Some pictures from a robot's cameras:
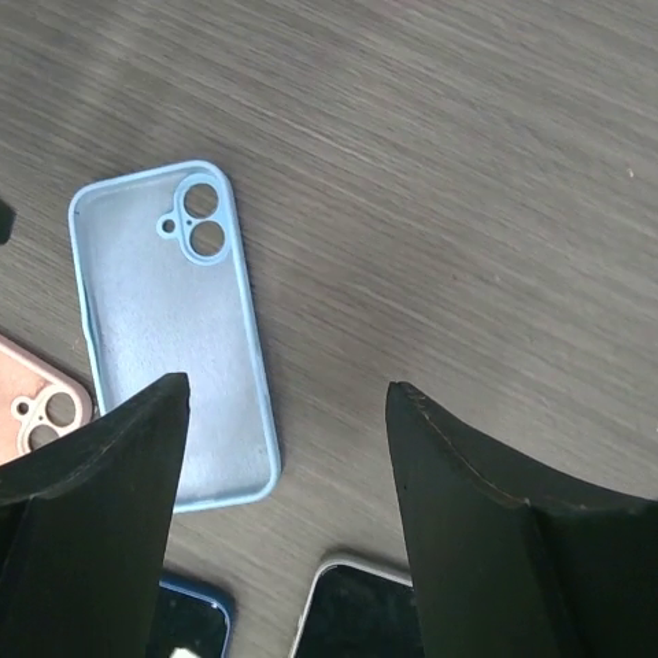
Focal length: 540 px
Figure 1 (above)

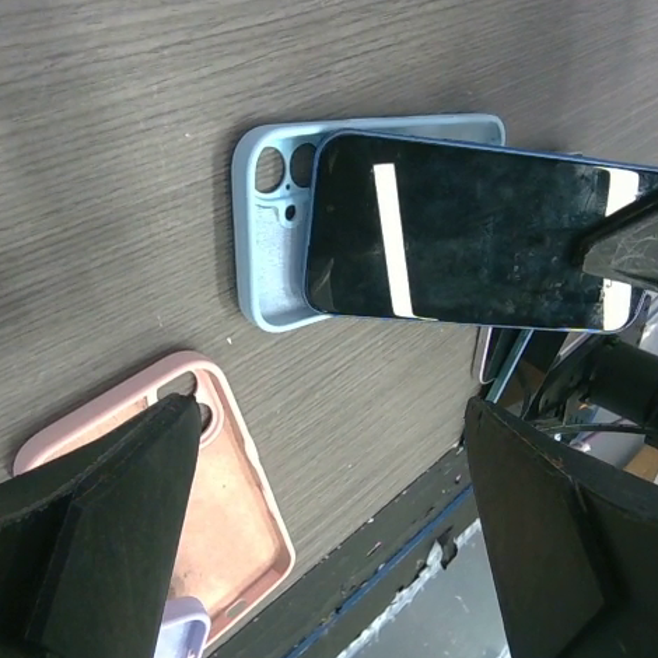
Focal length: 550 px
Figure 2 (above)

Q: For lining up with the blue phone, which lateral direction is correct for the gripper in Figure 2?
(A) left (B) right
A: B
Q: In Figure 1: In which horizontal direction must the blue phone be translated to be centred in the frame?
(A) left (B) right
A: B
